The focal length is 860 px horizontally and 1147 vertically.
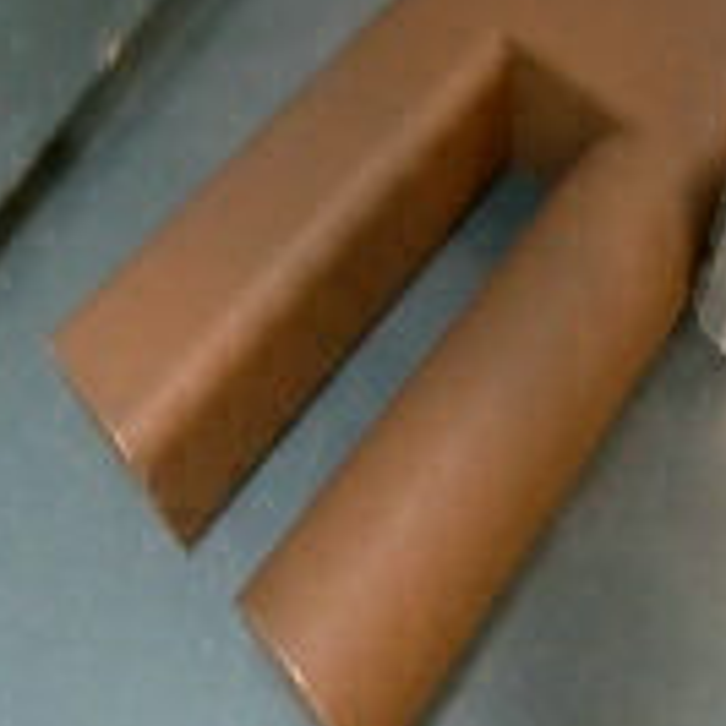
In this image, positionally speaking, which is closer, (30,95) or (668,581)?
(668,581)

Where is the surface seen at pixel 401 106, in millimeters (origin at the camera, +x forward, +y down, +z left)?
(132, -30, -6)

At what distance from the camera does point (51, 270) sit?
16.0 cm

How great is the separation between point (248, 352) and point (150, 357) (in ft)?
0.042

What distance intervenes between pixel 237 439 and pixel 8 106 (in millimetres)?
68

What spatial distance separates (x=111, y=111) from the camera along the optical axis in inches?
6.87

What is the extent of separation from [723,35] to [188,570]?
10.3 cm

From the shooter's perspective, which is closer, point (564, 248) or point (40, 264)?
point (564, 248)

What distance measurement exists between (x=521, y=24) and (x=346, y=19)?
0.054 metres

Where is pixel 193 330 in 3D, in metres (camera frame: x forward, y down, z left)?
(0.121, -0.004, 0.023)

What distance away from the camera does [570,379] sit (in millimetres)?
111

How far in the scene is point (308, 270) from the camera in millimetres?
125

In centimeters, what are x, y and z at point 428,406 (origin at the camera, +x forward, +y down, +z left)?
(11.0, 0.4, -0.9)

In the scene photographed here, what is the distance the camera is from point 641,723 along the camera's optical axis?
112 mm

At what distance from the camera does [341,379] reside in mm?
141

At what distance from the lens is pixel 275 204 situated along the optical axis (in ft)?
0.418

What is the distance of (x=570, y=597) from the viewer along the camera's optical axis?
0.120 m

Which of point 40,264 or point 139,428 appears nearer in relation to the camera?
point 139,428

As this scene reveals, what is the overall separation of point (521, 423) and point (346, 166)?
4.1cm

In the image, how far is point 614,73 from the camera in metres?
0.126

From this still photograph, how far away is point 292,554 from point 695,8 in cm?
9.0
